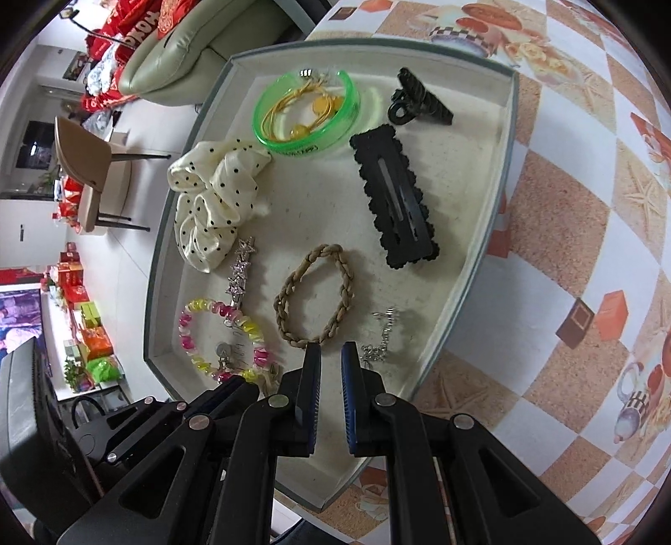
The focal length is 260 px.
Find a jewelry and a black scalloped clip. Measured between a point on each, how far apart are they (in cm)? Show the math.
Jewelry: at (325, 250), depth ≈ 14.3 cm
Black scalloped clip: at (401, 216), depth ≈ 12.6 cm
Offset across the image ≈ 4.3 cm
Depth offset = 14.3 − 12.6 = 1.7 cm
Distance = √(offset across the image² + depth offset²) = √(4.3² + 1.7²) = 4.6 cm
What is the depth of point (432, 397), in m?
0.13
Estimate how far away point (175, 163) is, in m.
0.14
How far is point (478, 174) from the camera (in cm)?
11.4
